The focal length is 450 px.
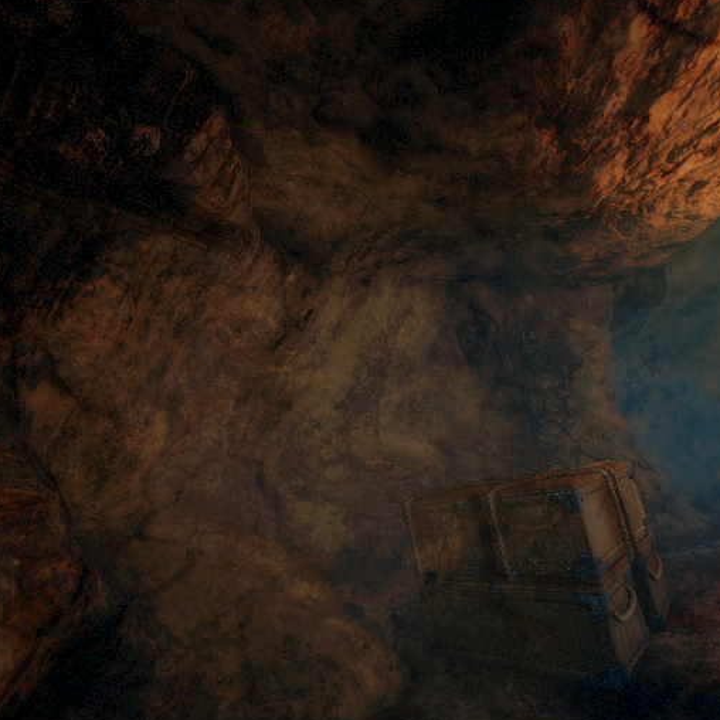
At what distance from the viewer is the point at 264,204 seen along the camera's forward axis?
195 inches

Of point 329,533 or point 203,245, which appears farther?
point 329,533

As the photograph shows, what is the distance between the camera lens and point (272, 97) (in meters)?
3.58

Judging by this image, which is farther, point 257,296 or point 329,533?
point 329,533

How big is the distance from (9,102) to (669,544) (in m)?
10.4

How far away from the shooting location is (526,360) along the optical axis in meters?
9.98

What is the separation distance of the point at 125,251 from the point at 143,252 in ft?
0.62

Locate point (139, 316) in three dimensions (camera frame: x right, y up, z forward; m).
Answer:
(-2.09, 0.41, 4.15)

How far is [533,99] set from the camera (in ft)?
12.3

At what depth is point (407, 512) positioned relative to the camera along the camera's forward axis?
5.54m

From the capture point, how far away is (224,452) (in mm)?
6151

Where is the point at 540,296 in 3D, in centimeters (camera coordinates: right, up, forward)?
(366, 128, 955)

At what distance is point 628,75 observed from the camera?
146 inches

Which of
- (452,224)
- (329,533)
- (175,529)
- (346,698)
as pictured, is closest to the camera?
(346,698)

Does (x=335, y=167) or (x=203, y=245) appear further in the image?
(x=335, y=167)

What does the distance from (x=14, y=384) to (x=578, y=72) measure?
4.87 metres

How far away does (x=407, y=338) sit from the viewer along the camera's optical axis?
8.71 meters

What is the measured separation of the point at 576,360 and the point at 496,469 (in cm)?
277

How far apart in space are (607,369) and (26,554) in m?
9.94

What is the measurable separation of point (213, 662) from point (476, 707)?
92.7 inches

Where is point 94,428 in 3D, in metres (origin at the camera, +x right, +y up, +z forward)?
(-2.69, -0.70, 4.41)

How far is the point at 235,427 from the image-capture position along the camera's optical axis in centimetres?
636

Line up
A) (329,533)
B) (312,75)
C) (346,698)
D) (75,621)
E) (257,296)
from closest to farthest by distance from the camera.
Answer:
(75,621) < (312,75) < (346,698) < (257,296) < (329,533)
